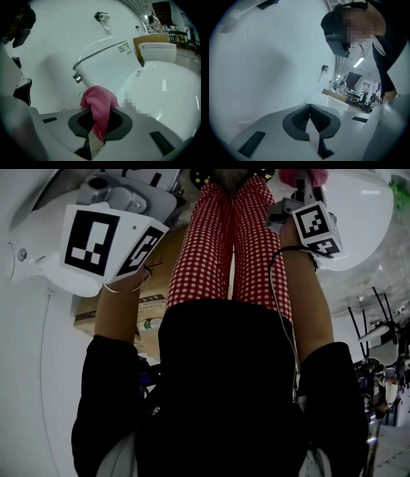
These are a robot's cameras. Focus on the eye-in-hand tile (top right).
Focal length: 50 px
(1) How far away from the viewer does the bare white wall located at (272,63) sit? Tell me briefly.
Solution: 20.0 cm or so.
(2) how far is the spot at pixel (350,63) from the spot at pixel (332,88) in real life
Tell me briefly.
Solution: Looks like 258.9 cm.
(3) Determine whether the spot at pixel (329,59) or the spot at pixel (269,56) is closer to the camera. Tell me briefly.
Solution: The spot at pixel (269,56), it seems.
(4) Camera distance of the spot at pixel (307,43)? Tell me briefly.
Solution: About 35.9 cm from the camera.
